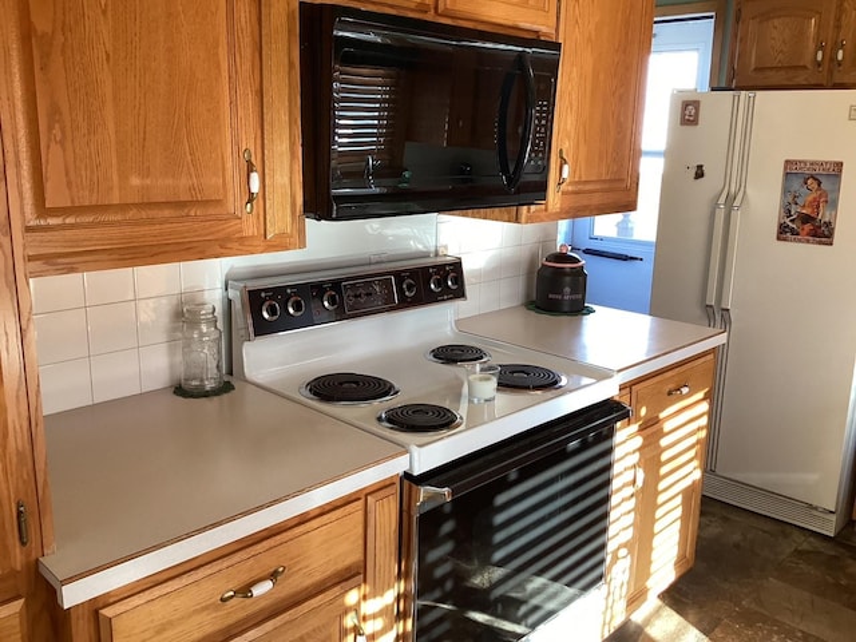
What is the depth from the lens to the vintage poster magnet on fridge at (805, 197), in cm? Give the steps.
Edges: (813, 160), (805, 243)
True size across the view ≈ 30.7 cm
Size in pixels = sqrt((813 - 805)^2 + (243 - 160)^2) = 83 px
Focal length ≈ 790 px
Distance = focal length * true size / size in pixels = 790 * 30.7 / 83 = 292.2 cm
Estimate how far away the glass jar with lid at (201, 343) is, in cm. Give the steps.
Edges: (201, 302), (201, 395)
True size across the view ≈ 21.2 cm
Size in pixels = 395 - 302 = 93 px
Distance = focal length * true size / size in pixels = 790 * 21.2 / 93 = 180.1 cm
